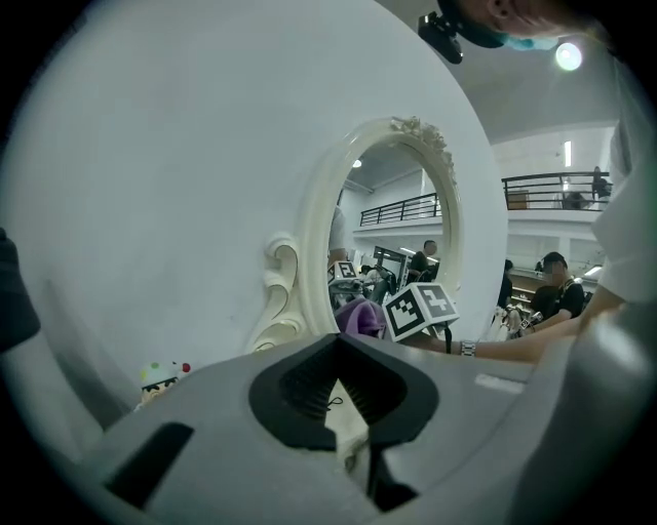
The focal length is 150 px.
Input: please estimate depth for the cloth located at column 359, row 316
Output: Maybe 317 millimetres.
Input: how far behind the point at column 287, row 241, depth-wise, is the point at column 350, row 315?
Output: Roughly 84 millimetres.
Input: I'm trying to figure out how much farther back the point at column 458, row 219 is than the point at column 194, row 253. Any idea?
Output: Approximately 234 millimetres.
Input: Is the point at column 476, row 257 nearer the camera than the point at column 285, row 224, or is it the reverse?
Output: The point at column 285, row 224 is closer.
